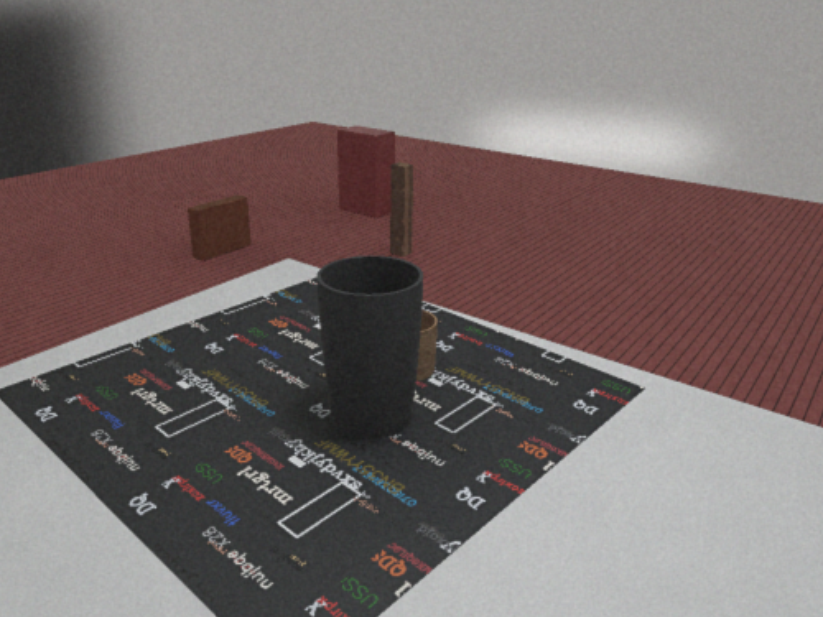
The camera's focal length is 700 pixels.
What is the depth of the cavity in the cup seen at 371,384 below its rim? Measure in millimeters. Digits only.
135
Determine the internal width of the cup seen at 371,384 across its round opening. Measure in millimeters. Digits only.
83
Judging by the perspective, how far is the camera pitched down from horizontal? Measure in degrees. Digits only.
25
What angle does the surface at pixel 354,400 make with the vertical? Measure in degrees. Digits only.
5
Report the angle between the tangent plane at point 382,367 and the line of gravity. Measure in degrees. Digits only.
3
